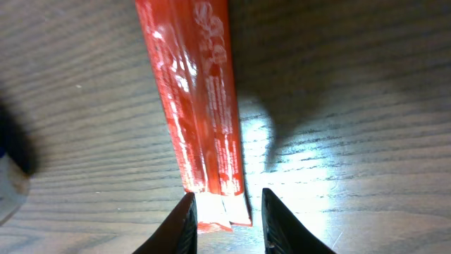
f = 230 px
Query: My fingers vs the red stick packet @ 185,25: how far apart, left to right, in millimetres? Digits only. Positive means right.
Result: -12
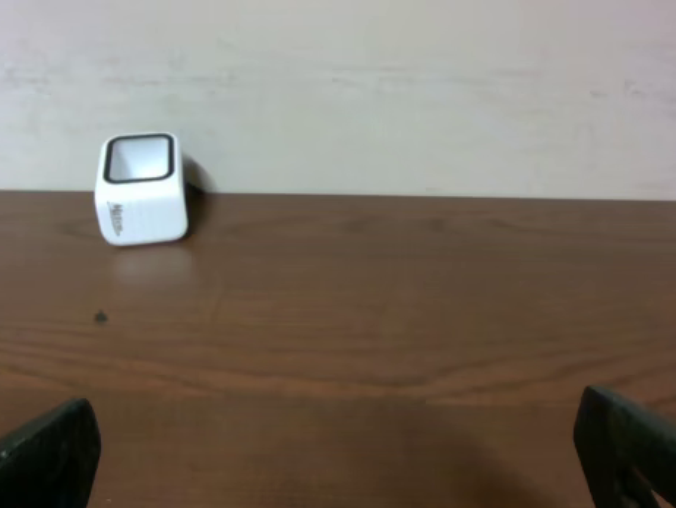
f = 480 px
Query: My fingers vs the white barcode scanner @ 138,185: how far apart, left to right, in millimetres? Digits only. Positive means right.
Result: -191
